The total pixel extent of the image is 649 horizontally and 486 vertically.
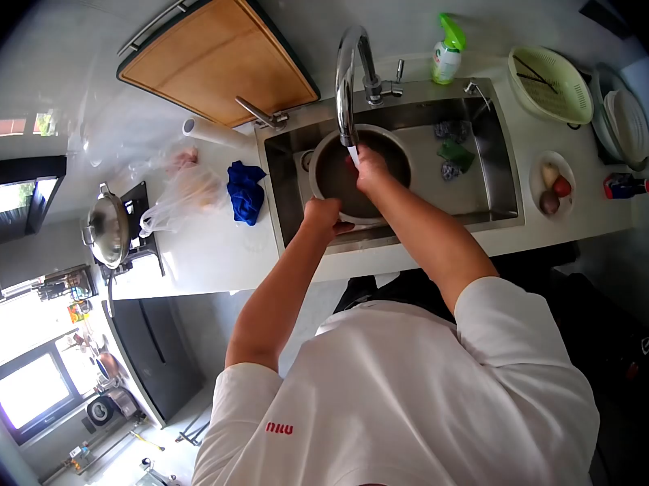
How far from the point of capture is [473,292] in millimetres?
258

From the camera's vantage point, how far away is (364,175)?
0.48 metres

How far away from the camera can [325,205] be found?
48.4 centimetres

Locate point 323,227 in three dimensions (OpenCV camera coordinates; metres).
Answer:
(-0.001, -0.027, 0.452)

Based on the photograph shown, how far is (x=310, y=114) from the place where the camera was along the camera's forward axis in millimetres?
689

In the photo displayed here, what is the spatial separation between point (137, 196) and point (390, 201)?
1.05 m

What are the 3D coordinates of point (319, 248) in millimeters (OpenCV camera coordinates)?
(-9, 10, 450)

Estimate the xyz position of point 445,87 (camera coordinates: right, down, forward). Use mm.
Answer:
(348, -455, 557)

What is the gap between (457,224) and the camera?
353 mm

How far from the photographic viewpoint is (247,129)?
69.2 cm

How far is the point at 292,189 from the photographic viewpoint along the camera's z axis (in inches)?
35.78

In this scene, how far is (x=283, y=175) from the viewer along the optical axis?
3.041 ft

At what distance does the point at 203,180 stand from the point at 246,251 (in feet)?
0.86

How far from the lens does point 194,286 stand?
85.4 centimetres
